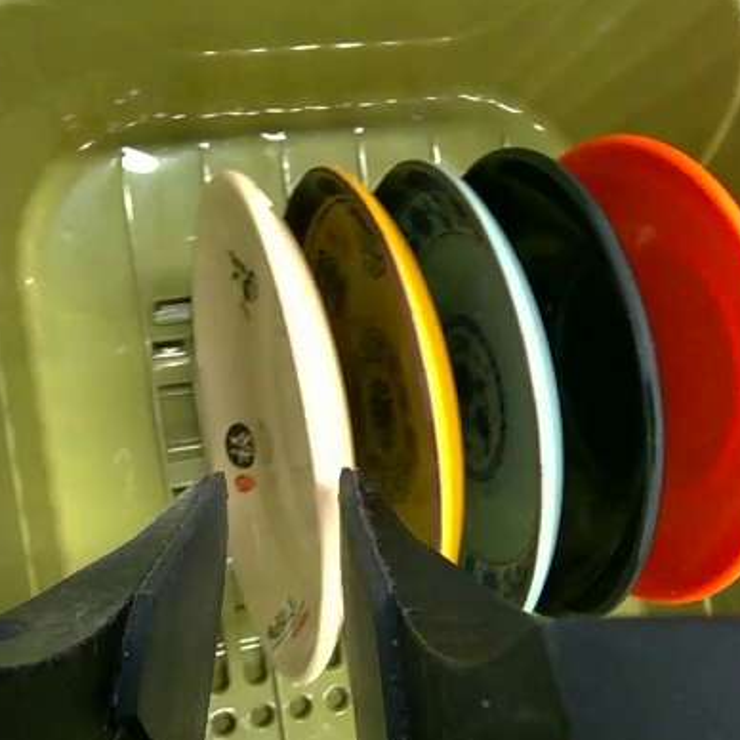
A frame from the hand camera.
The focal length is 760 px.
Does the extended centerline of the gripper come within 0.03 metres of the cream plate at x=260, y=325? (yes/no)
yes
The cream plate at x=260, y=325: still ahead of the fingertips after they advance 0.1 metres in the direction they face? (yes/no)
no
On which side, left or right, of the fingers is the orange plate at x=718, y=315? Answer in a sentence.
To bring the tool in line with the orange plate at x=718, y=315, nudge it right.
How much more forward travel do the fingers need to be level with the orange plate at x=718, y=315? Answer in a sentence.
Projected onto the approach axis, the distance from the fingertips to the orange plate at x=718, y=315 comes to 62 millimetres.
